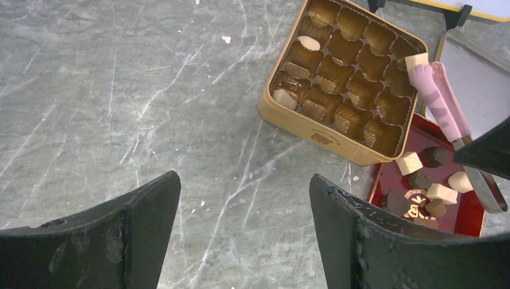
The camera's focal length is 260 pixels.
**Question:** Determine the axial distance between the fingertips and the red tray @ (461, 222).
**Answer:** 7.0 centimeters

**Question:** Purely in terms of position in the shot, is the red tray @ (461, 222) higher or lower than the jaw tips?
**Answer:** lower

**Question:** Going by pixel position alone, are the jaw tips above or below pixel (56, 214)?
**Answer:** above

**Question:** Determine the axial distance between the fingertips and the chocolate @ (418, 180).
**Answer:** 10.7 centimeters

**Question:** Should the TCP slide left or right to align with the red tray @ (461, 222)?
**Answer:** right

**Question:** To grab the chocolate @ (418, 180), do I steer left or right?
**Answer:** right

